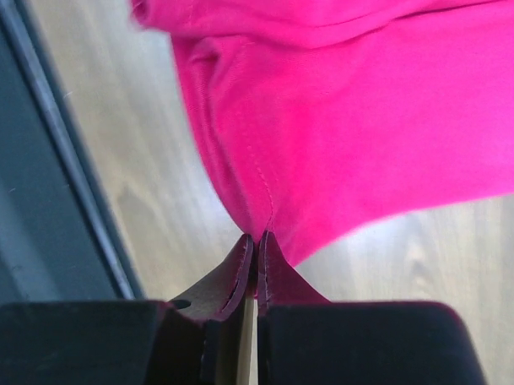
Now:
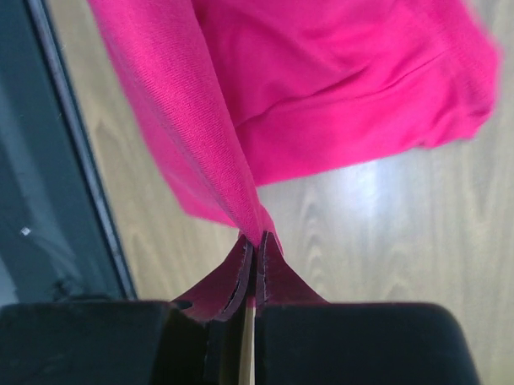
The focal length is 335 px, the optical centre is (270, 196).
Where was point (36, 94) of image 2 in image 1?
[32, 160]
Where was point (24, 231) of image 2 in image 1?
hidden
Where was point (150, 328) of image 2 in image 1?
on the gripper
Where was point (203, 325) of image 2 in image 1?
on the gripper
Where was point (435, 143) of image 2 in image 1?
out of view
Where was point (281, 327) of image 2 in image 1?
on the gripper
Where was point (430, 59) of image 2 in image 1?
out of view
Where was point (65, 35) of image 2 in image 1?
[68, 79]
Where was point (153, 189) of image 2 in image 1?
[202, 267]
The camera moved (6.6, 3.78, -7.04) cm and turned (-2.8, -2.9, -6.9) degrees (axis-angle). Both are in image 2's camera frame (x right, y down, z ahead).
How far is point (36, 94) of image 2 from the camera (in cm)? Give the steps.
Same point in image 1: (32, 160)
Lens distortion: small
With the camera's turn undone = (32, 160) rotated by (2.8, 2.9, 6.9) degrees = (62, 118)
Parallax in x = 62 - 36 = 26 px
Pixels from centre = 62 - 270 = -208 px
Depth = (focal length × move right - pixels from centre × move ahead) / parallax = (335 × 6.6 - (-208) × (-7.04)) / 26 = (2211 - 1464.32) / 26 = 746.68 / 26 = 28.7 cm
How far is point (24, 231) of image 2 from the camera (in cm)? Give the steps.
Same point in image 1: hidden, so can't triangulate
Estimated depth ≈ 33.3 cm
